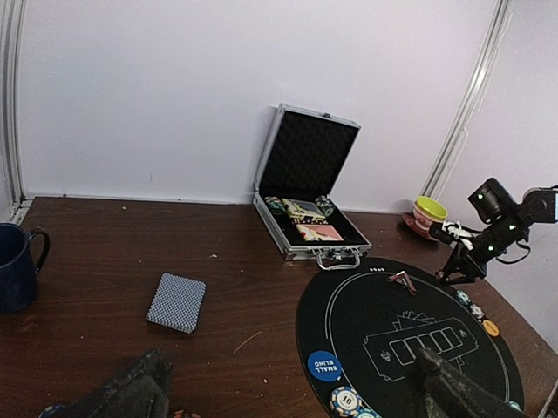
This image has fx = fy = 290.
Query: camera to the chip at (345, 401) distance pls
In cm, please. Just the number.
Result: 30.4
Query: In this camera frame, is the chip at (345, 401) above or below where the gripper is pointing, i.e. should it move up or down?
Result: down
Query: Relative to my gripper, is the chip at (345, 401) on the left or the right?
Result: right
